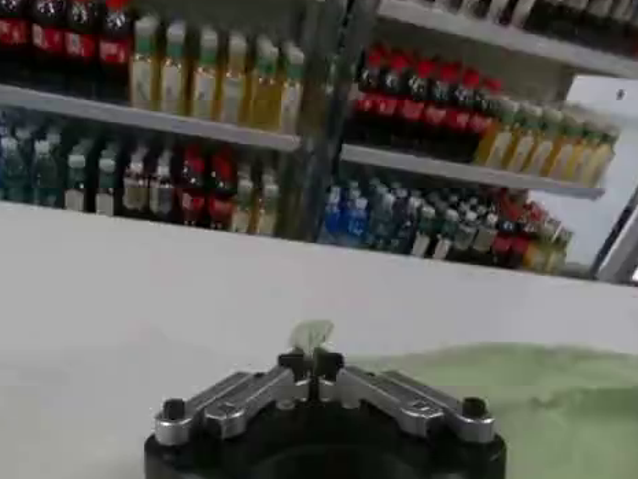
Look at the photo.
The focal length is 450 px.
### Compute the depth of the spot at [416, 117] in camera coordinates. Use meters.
Around 1.262 meters.

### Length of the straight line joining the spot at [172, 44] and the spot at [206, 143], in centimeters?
Around 31.1 centimeters.

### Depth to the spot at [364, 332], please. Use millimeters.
Around 400 millimeters.

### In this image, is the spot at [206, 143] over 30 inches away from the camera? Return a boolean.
True

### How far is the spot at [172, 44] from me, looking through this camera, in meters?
Around 1.048 meters.

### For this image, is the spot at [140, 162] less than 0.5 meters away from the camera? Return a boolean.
False

